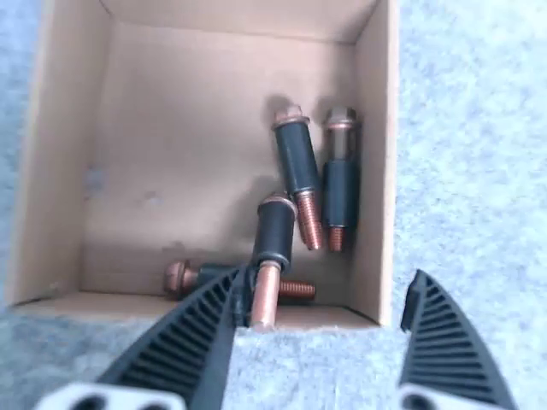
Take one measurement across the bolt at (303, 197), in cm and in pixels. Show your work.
Real size ≈ 7.6 cm
Edges: (287, 106), (312, 249)
Apparent size = sqrt((312 - 287)^2 + (249 - 106)^2) = 145 px
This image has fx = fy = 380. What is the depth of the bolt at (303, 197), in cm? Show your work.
Depth = focal length * real size / apparent size = 380 * 7.6 / 145 = 19.9 cm
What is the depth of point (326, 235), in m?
0.207
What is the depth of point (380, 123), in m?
0.177
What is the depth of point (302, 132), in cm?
19.7
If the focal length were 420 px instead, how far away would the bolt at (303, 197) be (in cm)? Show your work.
Depth = focal length * real size / apparent size = 420 * 7.6 / 145 = 22.0 cm
